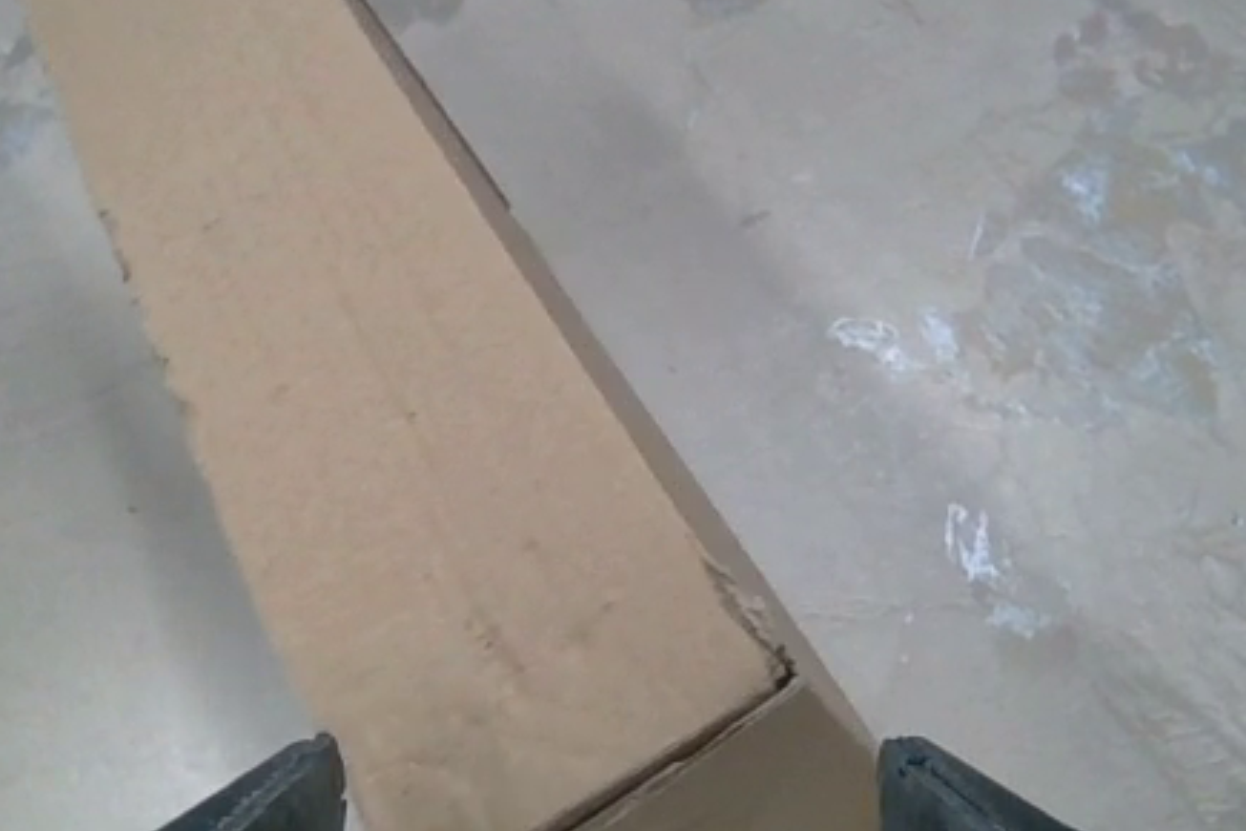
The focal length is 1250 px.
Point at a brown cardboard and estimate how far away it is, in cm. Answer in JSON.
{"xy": [608, 757], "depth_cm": 16.0}
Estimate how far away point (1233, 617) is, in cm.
33.3
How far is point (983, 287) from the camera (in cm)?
39.4
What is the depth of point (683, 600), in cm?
16.6
